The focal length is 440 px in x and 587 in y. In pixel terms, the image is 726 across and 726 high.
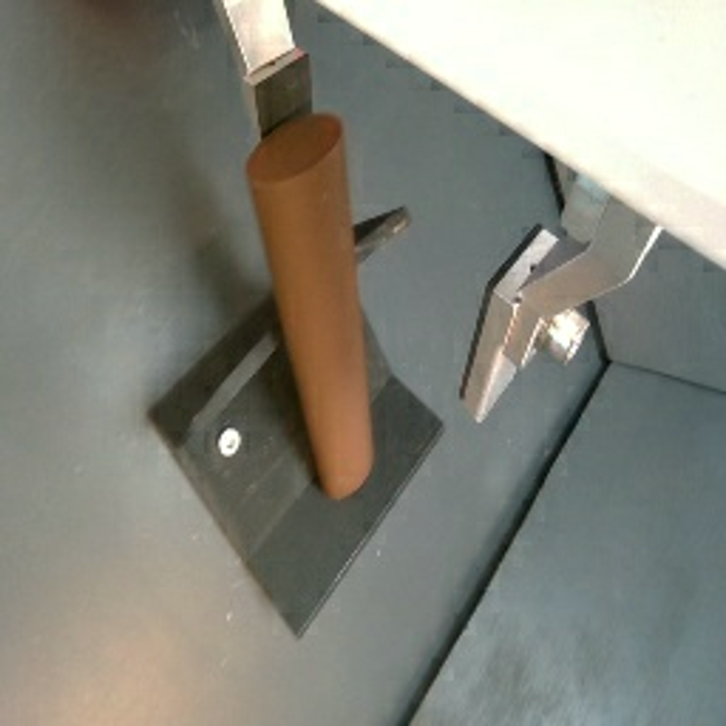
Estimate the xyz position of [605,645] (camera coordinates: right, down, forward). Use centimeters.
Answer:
(18.0, 15.2, 31.4)

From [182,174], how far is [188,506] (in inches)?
4.84

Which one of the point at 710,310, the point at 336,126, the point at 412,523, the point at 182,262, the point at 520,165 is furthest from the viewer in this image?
the point at 710,310

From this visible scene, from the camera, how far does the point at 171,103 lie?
0.211 meters

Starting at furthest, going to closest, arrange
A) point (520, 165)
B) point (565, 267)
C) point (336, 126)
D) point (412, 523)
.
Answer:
point (520, 165) → point (412, 523) → point (336, 126) → point (565, 267)

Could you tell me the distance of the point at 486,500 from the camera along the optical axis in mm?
339

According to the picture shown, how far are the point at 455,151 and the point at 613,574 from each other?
266 millimetres

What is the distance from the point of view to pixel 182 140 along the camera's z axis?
0.214 metres

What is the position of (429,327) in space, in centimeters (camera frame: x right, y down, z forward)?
(5.1, -1.8, 30.3)

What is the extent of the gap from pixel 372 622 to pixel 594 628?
167 millimetres

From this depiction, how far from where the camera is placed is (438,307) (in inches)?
12.05

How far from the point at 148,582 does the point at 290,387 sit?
0.099 meters

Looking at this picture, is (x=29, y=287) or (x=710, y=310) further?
(x=710, y=310)

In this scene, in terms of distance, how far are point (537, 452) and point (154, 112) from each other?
33.2cm

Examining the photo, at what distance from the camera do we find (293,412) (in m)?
0.242

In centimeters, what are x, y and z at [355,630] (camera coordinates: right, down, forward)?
(0.1, 12.6, 27.7)

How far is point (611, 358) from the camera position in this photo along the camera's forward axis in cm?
41.2

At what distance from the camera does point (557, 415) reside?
385mm

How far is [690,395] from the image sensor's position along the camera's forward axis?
0.401m

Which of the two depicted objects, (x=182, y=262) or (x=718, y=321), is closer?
(x=182, y=262)

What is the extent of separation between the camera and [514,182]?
1.131ft

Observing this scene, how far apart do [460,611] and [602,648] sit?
0.329 ft

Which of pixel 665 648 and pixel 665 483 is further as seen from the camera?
pixel 665 483
